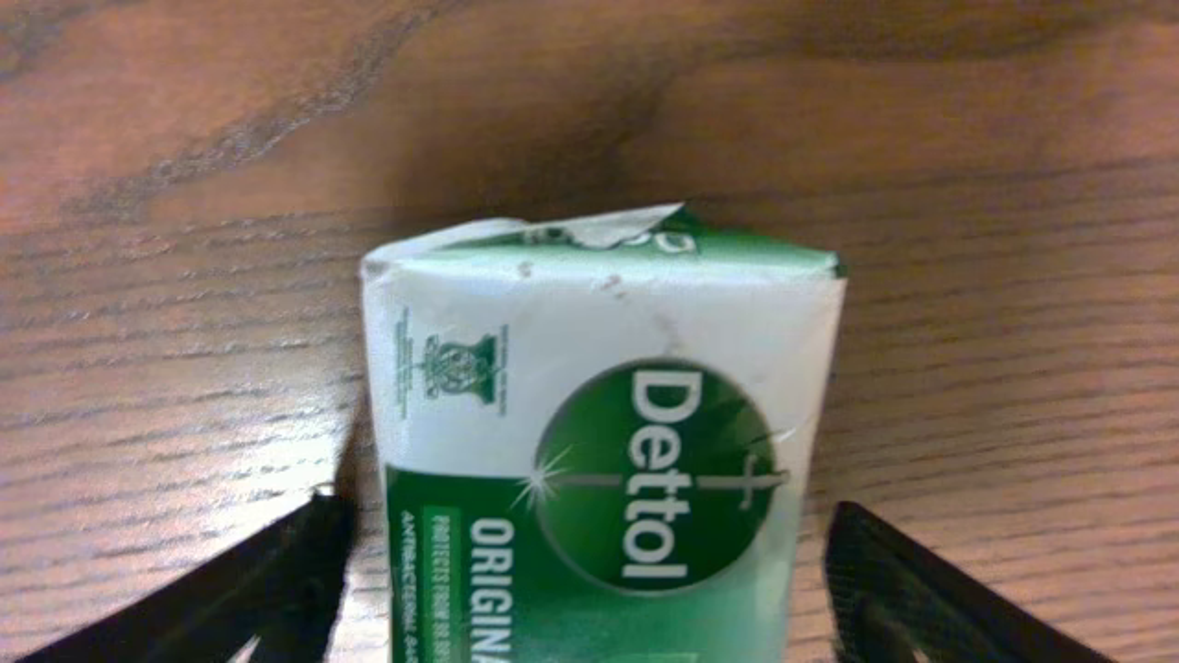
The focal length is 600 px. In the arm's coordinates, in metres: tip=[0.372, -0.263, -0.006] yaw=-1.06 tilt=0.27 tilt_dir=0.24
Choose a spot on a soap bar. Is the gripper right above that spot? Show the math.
Soap bar: pixel (618, 442)
Where the gripper would land: (582, 548)
Error right in the picture ≈ 0.002 m
Error up in the picture ≈ 0.026 m
Picture right, in the arm's axes = (cos(yaw), sin(yaw)) = (cos(-1.06), sin(-1.06)) = (0.489, -0.872)
Picture up, in the arm's axes = (-sin(yaw), cos(yaw)) = (0.872, 0.489)
Move = error right · picture right + error up · picture up = 0.002 · (0.489, -0.872) + 0.026 · (0.872, 0.489) = (0.024, 0.011) m
New position = tip + move = (0.372, -0.263) + (0.024, 0.011) = (0.396, -0.252) m
Distance to move = √(0.024² + 0.011²) = 0.026 m
Lined up (within 0.02 m)? 0.026 ≥ 0.02, so no
